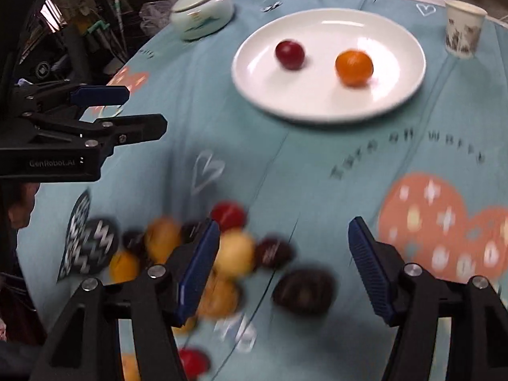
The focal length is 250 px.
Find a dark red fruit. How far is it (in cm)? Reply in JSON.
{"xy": [290, 55], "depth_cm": 29.4}
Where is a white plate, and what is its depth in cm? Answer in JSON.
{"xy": [329, 106], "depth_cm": 27.2}
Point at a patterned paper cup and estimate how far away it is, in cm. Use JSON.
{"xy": [463, 30], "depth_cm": 24.9}
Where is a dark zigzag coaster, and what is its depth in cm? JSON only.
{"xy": [94, 246], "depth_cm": 23.0}
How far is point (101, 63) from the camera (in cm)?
193.9
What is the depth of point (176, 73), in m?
0.38
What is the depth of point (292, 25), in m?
0.36
